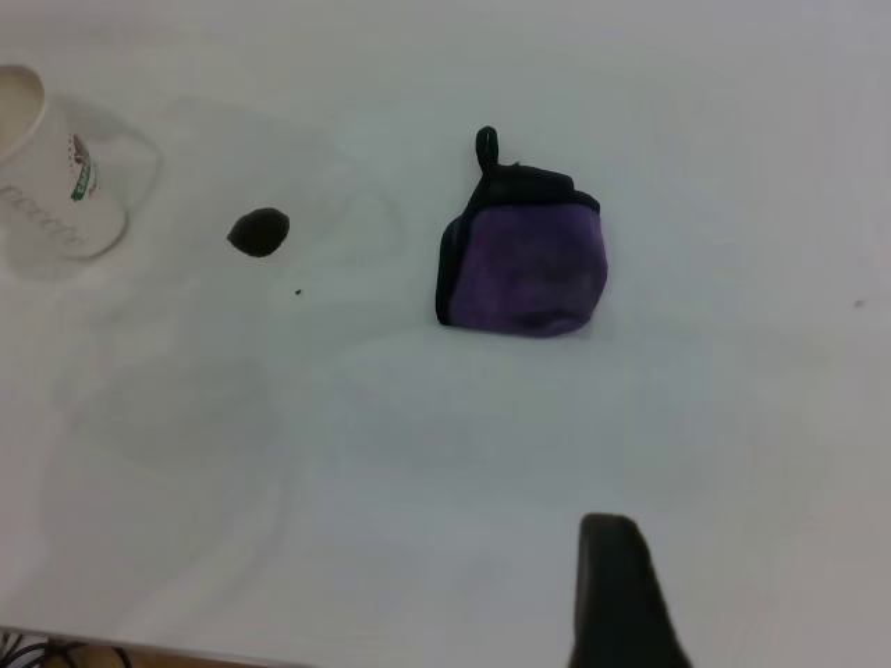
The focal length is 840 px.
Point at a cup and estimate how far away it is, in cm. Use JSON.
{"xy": [49, 180], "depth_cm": 55.9}
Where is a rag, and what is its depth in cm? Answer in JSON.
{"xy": [528, 263], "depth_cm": 56.2}
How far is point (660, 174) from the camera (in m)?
0.613
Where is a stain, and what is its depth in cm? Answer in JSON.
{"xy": [261, 231], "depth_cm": 61.9}
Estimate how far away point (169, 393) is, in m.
0.556
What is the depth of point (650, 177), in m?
0.613
